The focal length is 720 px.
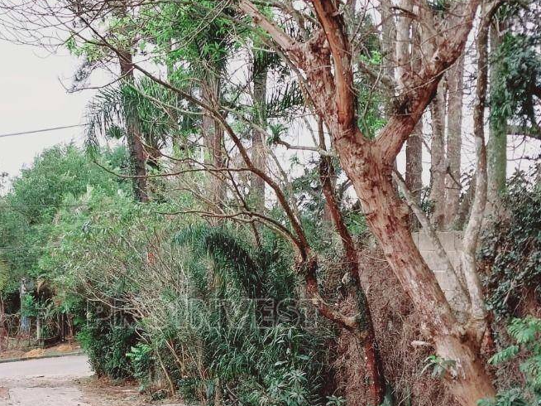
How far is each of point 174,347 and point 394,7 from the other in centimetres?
731

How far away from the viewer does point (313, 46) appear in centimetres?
543

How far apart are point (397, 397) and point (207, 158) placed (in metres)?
4.14

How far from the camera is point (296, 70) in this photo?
238 inches

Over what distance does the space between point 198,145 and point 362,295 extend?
338cm

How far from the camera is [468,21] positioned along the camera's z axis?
4779 mm

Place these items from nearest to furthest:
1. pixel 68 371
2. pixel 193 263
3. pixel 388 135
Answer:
pixel 388 135, pixel 193 263, pixel 68 371

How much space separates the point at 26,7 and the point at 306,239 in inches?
140

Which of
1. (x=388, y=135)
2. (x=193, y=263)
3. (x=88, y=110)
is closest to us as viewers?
(x=388, y=135)

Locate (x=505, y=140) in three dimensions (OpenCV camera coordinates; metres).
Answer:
(2.26, -0.58, 7.52)

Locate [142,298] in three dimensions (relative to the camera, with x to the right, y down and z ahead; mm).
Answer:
(-2041, 1521, 11188)

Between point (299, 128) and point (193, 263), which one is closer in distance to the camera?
point (299, 128)

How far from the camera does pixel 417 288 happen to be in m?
5.14

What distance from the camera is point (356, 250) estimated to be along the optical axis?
704 cm

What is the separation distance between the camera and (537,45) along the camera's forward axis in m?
7.02

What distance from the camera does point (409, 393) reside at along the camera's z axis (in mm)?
6248

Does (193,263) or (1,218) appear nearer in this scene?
(193,263)

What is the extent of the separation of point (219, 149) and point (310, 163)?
1.03 m

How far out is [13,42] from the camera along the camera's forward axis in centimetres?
574

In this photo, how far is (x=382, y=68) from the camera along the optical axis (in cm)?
572

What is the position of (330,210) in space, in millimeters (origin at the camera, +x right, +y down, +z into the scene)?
(534, 85, 6776)

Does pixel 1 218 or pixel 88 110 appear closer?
pixel 88 110

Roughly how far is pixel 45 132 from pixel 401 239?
47.9 feet
